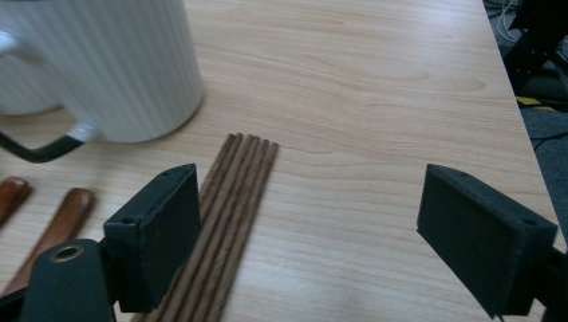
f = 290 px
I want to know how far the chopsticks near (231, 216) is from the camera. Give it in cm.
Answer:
~15.8 centimetres
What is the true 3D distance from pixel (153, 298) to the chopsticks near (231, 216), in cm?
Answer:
~9.0 centimetres
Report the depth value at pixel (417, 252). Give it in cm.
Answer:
~15.1 centimetres
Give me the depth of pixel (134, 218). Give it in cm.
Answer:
~6.5 centimetres
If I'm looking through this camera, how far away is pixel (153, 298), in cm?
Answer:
~6.8 centimetres
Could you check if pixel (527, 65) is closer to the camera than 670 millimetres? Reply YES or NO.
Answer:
NO
